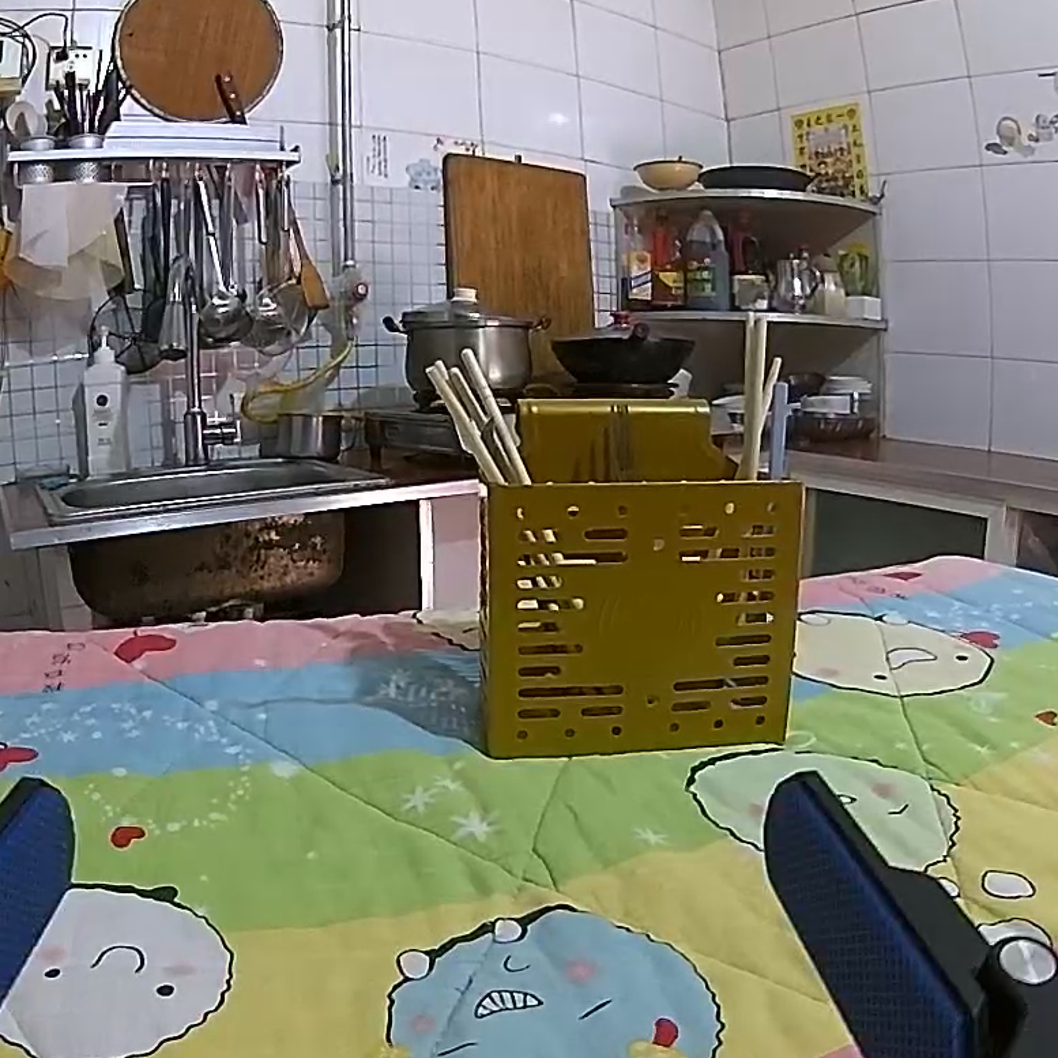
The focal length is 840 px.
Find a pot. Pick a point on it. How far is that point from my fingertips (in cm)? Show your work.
Where the fingertips would meet: at (412, 769), depth ~ 13.1 cm
Pot: at (621, 356), depth ~ 165.8 cm
Forward = object depth - fingertip depth = 165.8 - 13.1 = 152.7 cm
Right of the fingertips ~ 42.5 cm
Down from the fingertips ~ -43.1 cm
Total distance = sqrt(forward**2 + right**2 + down**2) = sqrt(152.7**2 + 42.5**2 + (-43.1)**2) = 164.3 cm
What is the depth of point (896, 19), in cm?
167.2
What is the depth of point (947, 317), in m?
1.795
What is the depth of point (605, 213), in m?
2.086
